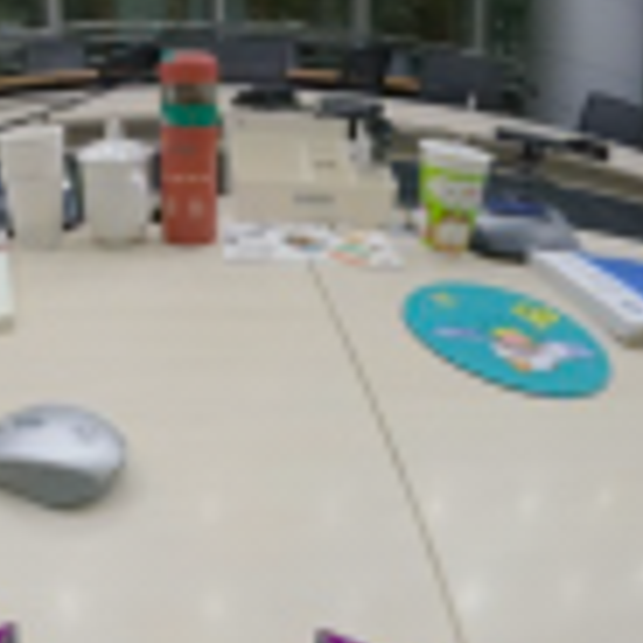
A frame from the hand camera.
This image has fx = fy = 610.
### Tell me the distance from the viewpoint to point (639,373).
Roughly 0.56 m

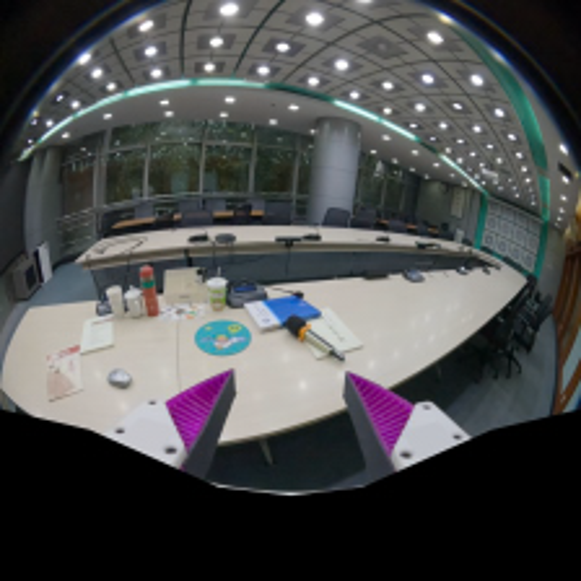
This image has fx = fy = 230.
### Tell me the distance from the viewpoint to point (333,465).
Roughly 1.06 m

